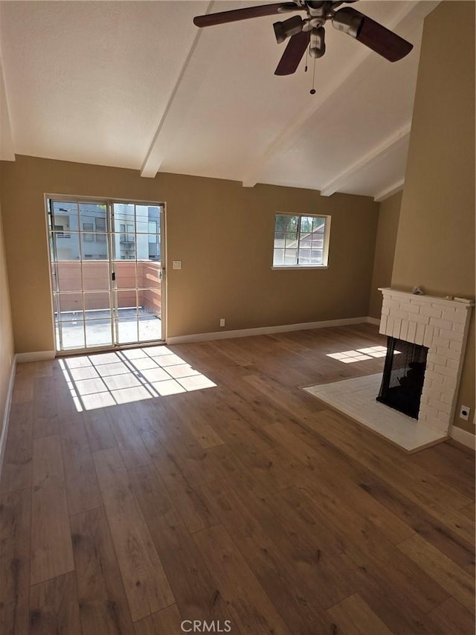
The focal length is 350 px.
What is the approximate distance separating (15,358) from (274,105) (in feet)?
13.7

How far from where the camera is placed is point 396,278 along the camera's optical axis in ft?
11.2

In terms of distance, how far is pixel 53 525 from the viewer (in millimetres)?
1937

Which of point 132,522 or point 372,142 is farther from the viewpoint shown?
point 372,142

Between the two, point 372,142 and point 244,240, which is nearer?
point 372,142

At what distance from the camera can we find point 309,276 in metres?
6.39

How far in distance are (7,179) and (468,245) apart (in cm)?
468

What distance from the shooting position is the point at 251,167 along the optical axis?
5.01 meters

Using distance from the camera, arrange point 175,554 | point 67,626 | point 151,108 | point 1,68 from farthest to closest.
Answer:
point 151,108 → point 1,68 → point 175,554 → point 67,626

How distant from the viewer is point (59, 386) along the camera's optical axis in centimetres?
374

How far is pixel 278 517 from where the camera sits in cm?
204

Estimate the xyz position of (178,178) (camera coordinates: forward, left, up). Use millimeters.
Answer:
(4926, 826, 1949)

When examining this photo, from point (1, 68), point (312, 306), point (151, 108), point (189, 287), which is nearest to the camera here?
point (1, 68)

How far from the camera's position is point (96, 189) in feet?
14.5

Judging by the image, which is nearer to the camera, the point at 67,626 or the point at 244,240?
the point at 67,626

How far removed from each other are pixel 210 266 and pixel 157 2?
3.31 m

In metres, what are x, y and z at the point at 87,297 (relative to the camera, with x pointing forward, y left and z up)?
(4.72, 2.02, 0.26)

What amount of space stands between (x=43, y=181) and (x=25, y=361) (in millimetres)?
2205

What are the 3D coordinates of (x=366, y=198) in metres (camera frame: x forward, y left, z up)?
(6.62, -2.41, 2.24)

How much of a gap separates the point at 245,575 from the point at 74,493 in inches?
46.5

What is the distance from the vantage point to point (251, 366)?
454cm

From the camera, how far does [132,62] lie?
2.83 m

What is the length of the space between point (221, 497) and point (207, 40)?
3237mm
